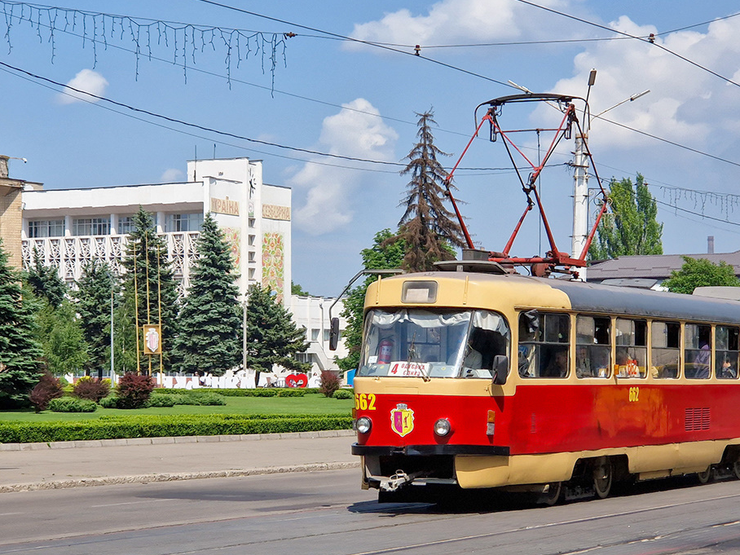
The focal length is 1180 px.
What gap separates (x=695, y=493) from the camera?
17622 millimetres

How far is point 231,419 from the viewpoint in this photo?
3299 centimetres

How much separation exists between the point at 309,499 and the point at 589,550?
268 inches

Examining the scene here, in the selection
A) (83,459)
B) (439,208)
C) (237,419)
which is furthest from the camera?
(439,208)

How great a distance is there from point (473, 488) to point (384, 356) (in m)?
2.06

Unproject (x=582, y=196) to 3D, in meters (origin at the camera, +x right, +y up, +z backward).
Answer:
(5.21, 2.00, -28.79)

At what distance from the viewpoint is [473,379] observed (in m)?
14.5

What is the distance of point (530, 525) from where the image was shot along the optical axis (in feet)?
43.2

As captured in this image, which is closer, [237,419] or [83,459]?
[83,459]

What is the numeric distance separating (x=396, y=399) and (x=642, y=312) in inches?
183

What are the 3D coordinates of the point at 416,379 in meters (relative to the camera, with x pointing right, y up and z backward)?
(0.58, -1.26, -14.58)

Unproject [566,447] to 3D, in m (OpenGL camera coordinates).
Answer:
(2.60, -2.24, -15.51)

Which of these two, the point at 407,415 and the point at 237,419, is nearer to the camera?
the point at 407,415

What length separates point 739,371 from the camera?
20148mm

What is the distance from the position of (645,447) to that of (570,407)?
2388 millimetres

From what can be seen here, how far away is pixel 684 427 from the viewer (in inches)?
722

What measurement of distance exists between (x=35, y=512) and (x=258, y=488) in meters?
4.73

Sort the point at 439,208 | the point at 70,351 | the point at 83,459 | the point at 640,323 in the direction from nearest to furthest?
the point at 640,323 → the point at 83,459 → the point at 439,208 → the point at 70,351

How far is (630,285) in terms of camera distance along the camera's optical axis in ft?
60.6

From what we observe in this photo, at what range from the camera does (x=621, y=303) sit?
16873mm

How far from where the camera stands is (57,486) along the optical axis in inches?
786

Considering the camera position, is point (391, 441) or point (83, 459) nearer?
point (391, 441)

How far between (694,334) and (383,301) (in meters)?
6.13
